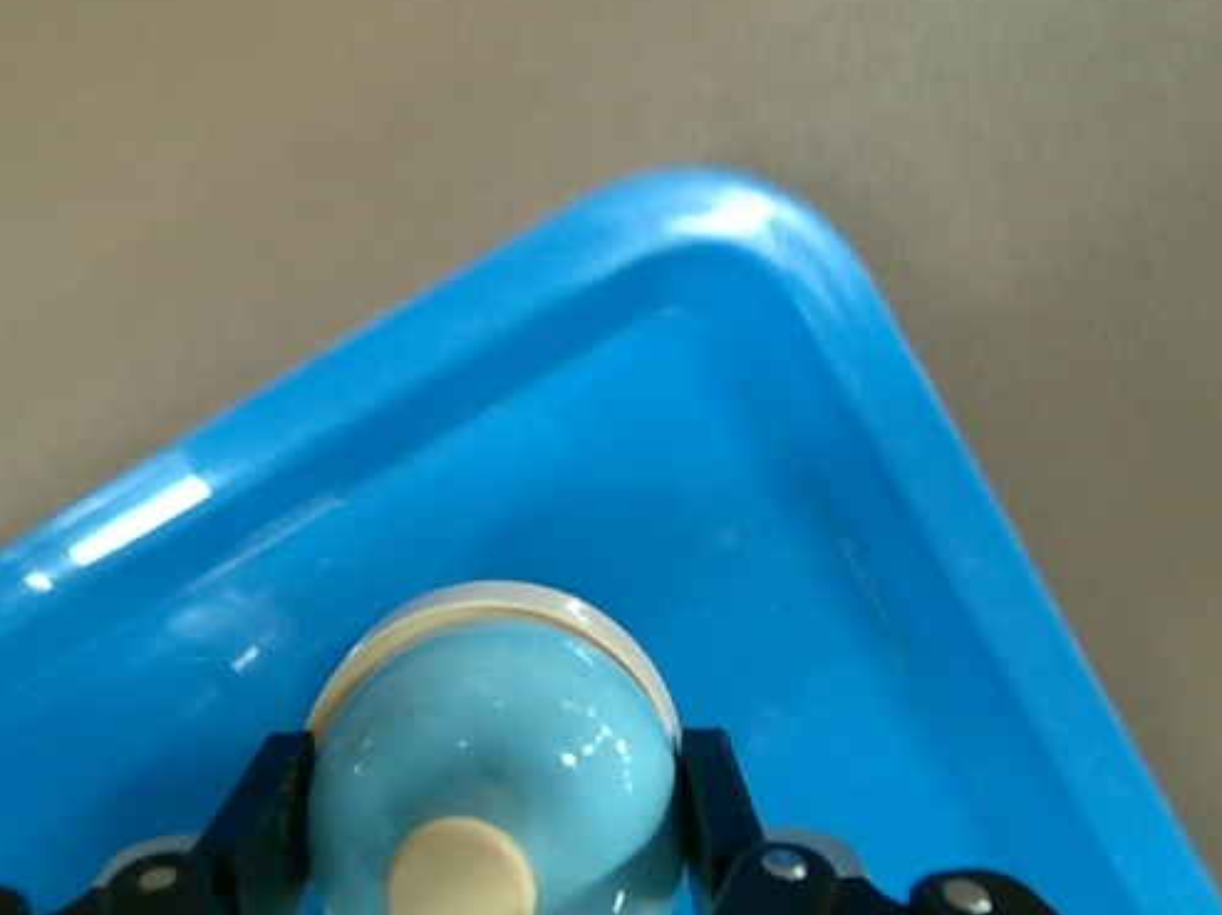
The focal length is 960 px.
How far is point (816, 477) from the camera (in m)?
0.201
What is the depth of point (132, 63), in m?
0.205
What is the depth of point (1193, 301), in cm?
20.2
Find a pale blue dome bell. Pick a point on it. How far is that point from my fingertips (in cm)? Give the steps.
Where the fingertips would meet: pixel (495, 772), depth ≈ 16.4 cm
Pale blue dome bell: pixel (484, 807), depth ≈ 12.8 cm
Forward = object depth - fingertip depth = 12.8 - 16.4 = -3.6 cm
Right of the fingertips ≈ 0.1 cm
Down from the fingertips ≈ -0.8 cm
Total distance = √(forward² + right² + down²) = √((-3.6)² + 0.1² + (-0.8)²) = 3.7 cm
